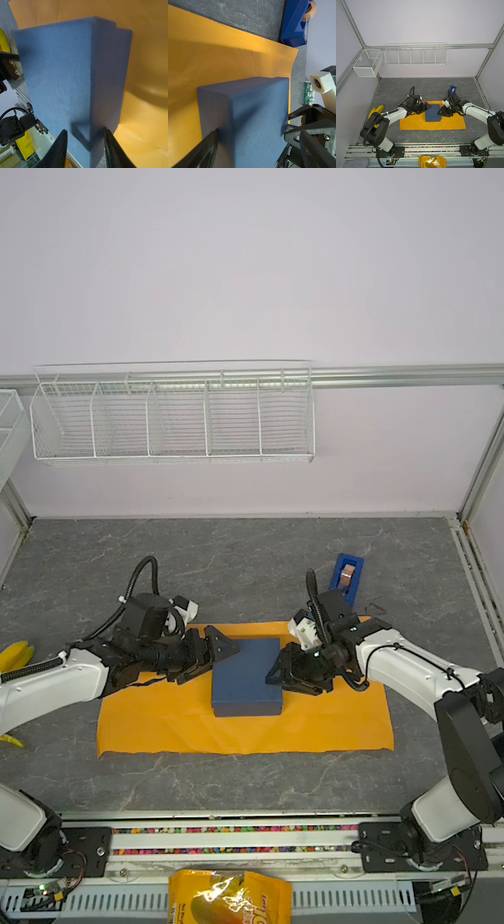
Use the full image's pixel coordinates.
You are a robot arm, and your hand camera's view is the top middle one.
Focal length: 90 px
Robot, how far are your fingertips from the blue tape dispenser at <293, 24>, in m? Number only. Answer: 0.281
